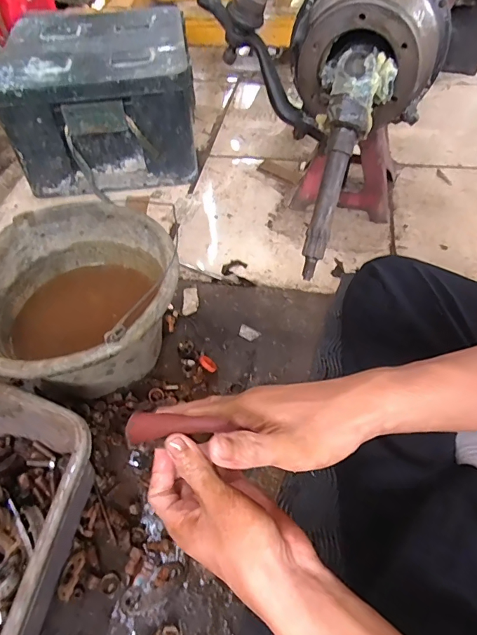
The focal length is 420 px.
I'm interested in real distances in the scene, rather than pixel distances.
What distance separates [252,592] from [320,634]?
44 mm

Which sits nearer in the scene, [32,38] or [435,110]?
[32,38]

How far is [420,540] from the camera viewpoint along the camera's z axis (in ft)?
1.11

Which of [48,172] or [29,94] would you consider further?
[48,172]

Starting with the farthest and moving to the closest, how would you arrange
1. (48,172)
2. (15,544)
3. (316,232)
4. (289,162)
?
(289,162) > (48,172) > (316,232) > (15,544)

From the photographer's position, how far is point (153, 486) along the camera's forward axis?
0.32 m

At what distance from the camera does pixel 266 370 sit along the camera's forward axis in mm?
590

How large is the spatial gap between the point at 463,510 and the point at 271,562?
0.644 ft

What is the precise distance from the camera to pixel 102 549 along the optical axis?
45.2cm

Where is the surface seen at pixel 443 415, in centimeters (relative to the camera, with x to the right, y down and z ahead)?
(13.6, 6.5, 28.1)

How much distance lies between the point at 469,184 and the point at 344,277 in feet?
1.29

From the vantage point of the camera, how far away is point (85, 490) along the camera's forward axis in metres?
0.48

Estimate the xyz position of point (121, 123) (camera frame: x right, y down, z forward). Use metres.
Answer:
(-0.221, -0.365, 0.795)

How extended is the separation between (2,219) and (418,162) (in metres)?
0.88

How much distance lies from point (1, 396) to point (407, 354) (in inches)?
16.92

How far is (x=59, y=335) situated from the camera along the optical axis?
54.9 cm

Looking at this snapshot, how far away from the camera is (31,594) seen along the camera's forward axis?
0.33 m

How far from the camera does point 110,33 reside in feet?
2.84

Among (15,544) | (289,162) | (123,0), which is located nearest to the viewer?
(15,544)

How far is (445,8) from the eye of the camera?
52.0cm

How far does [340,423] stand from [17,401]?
340 millimetres

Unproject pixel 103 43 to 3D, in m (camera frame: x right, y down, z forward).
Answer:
(-0.268, -0.542, 0.838)

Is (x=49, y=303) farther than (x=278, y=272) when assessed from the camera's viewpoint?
No
